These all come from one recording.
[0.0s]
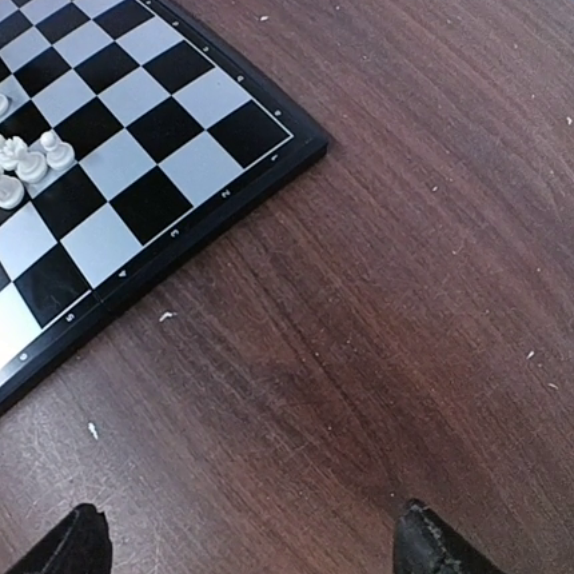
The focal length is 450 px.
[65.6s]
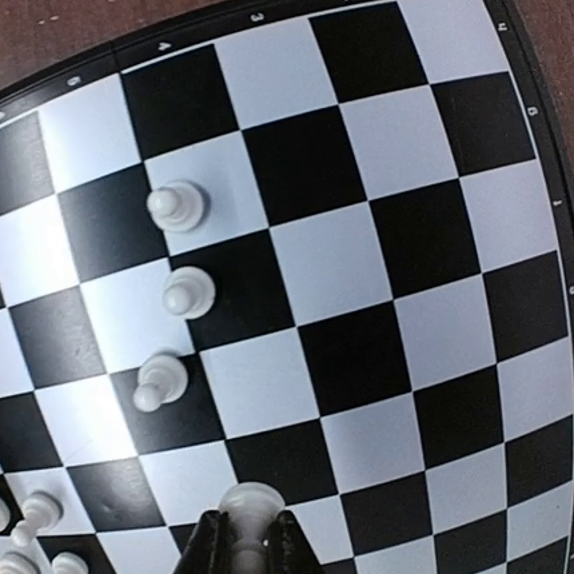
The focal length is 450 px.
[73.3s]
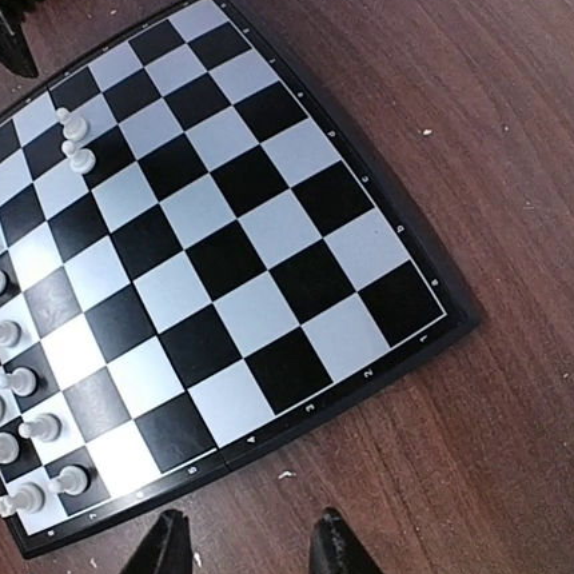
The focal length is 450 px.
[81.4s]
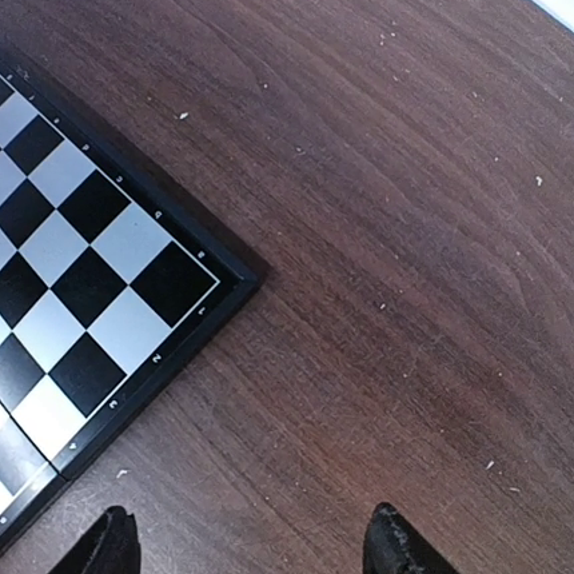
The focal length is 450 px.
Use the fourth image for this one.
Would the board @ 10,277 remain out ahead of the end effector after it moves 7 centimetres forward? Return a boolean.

True

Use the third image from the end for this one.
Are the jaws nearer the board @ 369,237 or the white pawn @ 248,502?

The white pawn

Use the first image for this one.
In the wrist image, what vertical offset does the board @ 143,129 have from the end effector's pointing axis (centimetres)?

Up: 7.2 centimetres

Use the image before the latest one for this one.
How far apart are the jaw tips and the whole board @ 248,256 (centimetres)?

Approx. 15.0 centimetres

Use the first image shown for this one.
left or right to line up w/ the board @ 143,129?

Left

